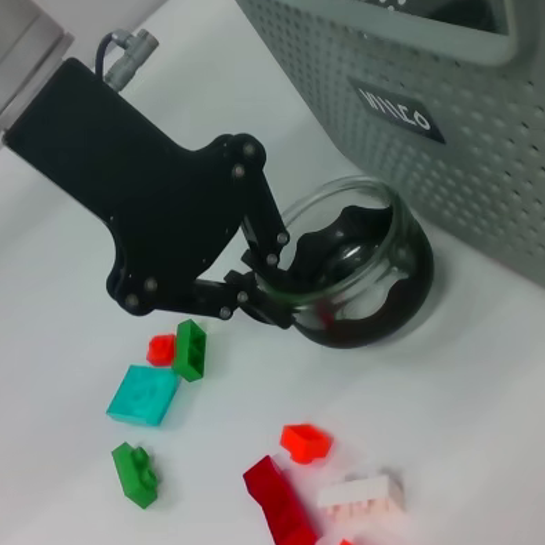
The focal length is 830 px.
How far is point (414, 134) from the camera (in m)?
0.33
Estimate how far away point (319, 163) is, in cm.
50.6
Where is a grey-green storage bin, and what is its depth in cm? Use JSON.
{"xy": [527, 138], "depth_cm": 26.1}
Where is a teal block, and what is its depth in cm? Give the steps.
Pixel: (146, 391)
Opposite edges: (131, 422), (158, 368)
Span in the image = √((158 - 131)² + (422 - 368)²) = 60 px
Actual span ≈ 3.2 cm
Depth = focal length × actual span / span in the image = 830 × 3.2 / 60 = 44.3 cm
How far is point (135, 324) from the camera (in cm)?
50.6
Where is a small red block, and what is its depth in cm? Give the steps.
Pixel: (306, 443)
Opposite edges: (283, 433), (326, 455)
Span in the image = √((326 - 283)² + (455 - 433)²) = 48 px
Actual span ≈ 2.1 cm
Depth = focal length × actual span / span in the image = 830 × 2.1 / 48 = 36.3 cm
